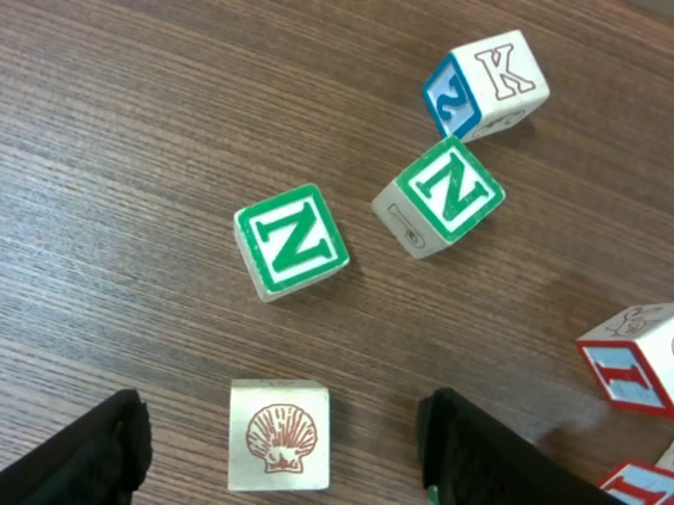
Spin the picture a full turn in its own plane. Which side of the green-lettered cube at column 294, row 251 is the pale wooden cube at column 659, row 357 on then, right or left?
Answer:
right
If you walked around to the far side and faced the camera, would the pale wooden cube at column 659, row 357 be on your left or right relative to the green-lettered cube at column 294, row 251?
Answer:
left
